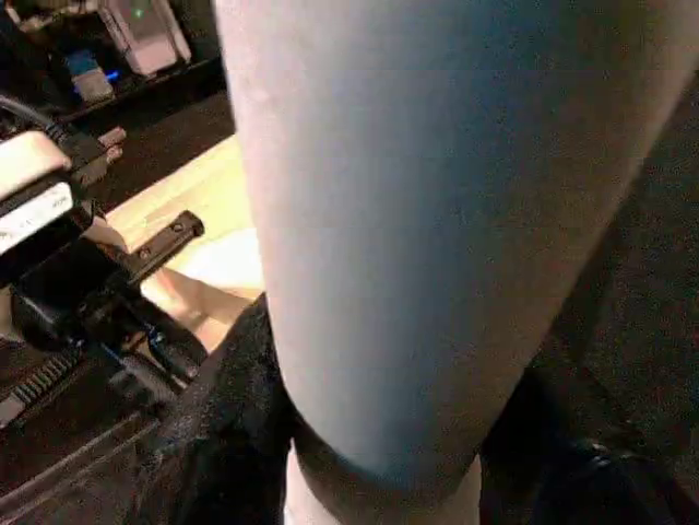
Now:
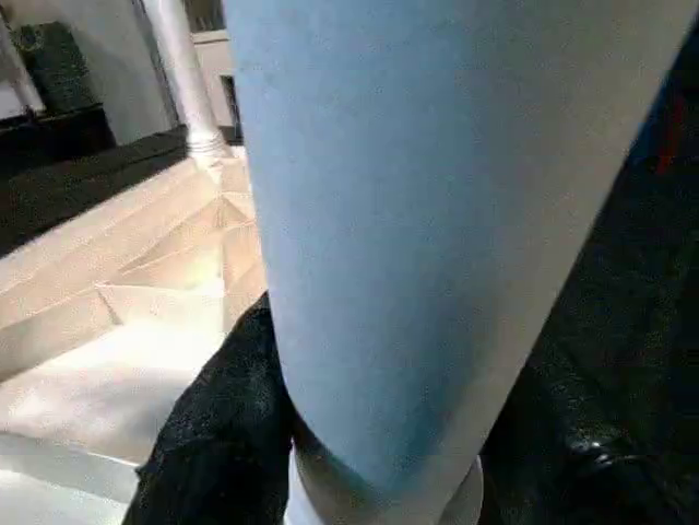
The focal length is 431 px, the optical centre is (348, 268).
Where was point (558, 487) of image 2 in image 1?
on the gripper
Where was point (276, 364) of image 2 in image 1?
on the gripper
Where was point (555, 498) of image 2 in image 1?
on the gripper
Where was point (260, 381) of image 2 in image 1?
on the gripper
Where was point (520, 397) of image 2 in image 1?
on the gripper
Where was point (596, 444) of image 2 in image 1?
on the gripper
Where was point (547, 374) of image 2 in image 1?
on the gripper
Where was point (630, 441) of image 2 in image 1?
on the gripper
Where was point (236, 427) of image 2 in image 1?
on the gripper
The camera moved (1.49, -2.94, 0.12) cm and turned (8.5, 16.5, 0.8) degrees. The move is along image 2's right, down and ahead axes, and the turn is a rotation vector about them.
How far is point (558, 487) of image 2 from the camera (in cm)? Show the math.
Same point in image 1: it moves with the camera, so can't triangulate
Depth by eye: about 6.3 cm
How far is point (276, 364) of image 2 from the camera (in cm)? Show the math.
Same point in image 1: it moves with the camera, so can't triangulate
Depth by eye: about 7.8 cm
